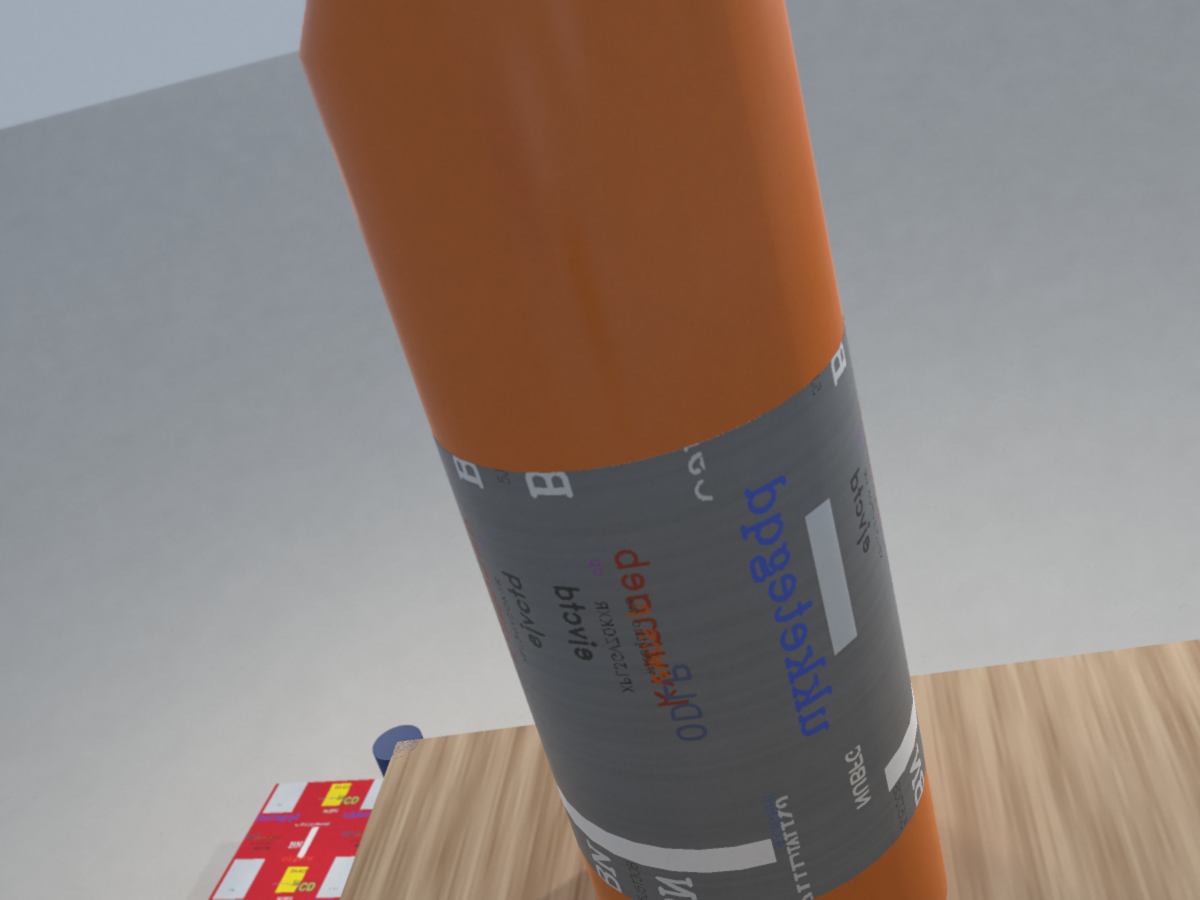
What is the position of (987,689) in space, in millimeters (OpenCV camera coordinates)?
(115, 71, 389)

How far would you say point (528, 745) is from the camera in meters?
0.421

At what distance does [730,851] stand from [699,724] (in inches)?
1.37

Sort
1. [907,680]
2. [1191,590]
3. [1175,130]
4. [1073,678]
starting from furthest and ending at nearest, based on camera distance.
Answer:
1. [1175,130]
2. [1191,590]
3. [1073,678]
4. [907,680]

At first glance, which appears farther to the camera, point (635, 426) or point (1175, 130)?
point (1175, 130)

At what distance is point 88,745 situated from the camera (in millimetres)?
1087

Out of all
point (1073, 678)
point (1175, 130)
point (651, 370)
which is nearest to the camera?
point (651, 370)

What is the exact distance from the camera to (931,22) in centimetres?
257.5

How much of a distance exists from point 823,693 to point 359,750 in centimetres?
77.6

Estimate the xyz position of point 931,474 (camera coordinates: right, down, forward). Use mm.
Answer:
(283, 21, 1122)

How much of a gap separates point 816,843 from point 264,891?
60.0 cm

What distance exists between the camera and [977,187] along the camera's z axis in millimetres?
1704

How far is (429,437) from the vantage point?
145.4 cm

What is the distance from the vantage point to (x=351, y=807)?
2.765 feet

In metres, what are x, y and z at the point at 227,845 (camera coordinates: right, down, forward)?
(-0.264, 0.280, 0.930)

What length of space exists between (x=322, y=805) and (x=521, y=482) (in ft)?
2.195

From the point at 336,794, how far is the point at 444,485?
51.9 centimetres

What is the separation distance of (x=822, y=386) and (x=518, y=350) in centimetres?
6.0

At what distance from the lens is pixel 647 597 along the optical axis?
248mm

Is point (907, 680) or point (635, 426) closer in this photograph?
point (635, 426)

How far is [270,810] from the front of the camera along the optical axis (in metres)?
0.861

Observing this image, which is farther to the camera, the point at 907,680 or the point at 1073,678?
the point at 1073,678

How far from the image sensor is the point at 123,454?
164.6 cm
